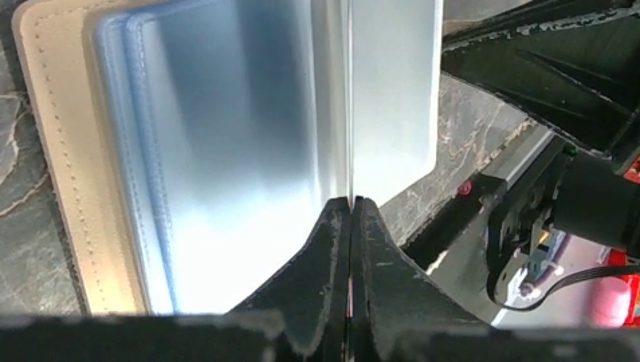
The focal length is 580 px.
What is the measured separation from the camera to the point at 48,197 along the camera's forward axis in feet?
0.443

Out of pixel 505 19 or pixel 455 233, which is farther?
pixel 455 233

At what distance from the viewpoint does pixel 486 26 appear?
22.7 cm

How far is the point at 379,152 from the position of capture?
8.88 inches

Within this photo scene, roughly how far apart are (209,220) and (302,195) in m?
0.039

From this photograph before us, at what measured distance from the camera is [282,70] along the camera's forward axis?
17.2 centimetres

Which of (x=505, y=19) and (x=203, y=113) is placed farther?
(x=505, y=19)

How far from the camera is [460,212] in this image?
335 millimetres

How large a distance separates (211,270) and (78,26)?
79mm

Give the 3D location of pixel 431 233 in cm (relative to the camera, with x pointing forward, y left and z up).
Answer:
(31.6, -6.1, -2.9)

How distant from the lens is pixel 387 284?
91 mm

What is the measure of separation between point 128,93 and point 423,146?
0.143m

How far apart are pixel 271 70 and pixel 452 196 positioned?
0.181m

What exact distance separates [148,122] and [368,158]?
9.9 centimetres

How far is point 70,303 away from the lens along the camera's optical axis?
0.486ft

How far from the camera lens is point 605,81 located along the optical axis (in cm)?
21.6

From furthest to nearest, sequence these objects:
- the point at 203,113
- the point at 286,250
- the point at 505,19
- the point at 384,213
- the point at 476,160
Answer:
the point at 476,160, the point at 384,213, the point at 505,19, the point at 286,250, the point at 203,113

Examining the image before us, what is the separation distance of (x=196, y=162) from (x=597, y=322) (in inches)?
28.19

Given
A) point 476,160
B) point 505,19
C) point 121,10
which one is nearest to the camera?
point 121,10

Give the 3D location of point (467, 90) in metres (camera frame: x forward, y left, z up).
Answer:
(0.287, -0.075, 0.046)

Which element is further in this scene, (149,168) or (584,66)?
(584,66)

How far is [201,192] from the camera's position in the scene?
0.532 ft

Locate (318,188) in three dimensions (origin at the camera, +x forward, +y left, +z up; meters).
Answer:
(0.202, 0.000, -0.002)
